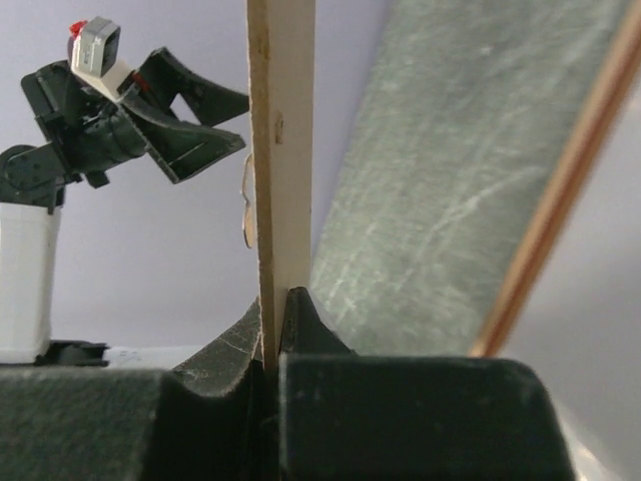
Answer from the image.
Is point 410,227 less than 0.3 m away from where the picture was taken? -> no
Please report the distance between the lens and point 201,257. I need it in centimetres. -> ~83 cm
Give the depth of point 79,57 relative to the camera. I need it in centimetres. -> ~39 cm
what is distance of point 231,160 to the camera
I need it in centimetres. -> ~79 cm
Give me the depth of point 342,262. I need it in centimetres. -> ~76 cm
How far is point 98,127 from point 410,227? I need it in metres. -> ~0.40 m
